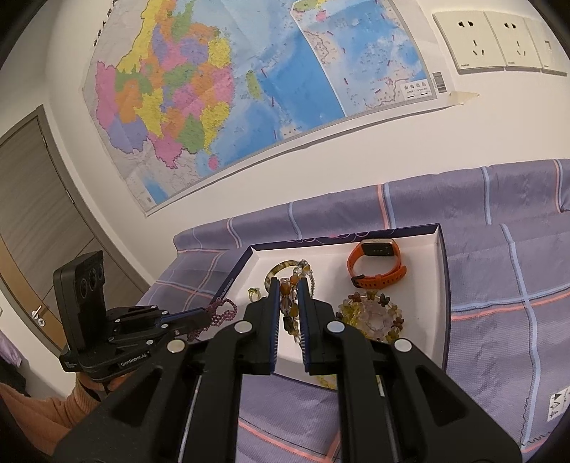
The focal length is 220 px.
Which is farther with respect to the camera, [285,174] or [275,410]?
[285,174]

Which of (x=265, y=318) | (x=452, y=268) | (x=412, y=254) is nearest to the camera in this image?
(x=265, y=318)

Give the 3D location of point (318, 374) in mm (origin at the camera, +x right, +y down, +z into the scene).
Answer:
(11, 53, 67)

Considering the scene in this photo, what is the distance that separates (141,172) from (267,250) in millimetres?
511

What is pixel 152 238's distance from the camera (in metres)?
0.851

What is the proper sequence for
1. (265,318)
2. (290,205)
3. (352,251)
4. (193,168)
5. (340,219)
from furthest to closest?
(193,168)
(290,205)
(340,219)
(352,251)
(265,318)

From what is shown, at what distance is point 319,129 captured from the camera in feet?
0.978

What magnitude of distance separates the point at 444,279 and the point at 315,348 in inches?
6.89

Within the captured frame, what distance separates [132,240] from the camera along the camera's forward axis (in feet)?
3.439

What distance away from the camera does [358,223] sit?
340mm

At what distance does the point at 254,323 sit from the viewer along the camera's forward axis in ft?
0.278

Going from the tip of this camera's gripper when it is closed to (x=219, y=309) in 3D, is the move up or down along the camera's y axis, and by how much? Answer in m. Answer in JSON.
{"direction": "down", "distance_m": 0.054}

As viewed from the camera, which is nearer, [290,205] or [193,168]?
[290,205]

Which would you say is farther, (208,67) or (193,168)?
(193,168)

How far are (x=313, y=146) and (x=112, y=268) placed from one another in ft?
4.962

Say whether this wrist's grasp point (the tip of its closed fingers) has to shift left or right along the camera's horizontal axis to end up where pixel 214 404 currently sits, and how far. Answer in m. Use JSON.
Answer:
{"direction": "left", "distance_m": 0.020}

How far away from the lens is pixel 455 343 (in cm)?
13.0

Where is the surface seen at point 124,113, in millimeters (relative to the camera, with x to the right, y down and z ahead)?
(-455, -325, 421)

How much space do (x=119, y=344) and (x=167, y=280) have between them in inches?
15.56

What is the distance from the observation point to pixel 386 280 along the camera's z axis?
0.697 ft

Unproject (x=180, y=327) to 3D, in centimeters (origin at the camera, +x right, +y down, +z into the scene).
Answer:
(-10.3, 9.5, 17.9)

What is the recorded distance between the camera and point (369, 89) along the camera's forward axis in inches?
9.04

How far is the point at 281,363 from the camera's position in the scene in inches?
8.06

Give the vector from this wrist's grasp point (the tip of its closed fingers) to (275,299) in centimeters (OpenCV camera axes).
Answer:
(-0.7, -0.3, -2.7)

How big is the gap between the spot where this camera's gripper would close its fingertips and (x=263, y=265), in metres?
0.239

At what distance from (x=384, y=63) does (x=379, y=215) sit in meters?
0.224

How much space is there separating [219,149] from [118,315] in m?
0.337
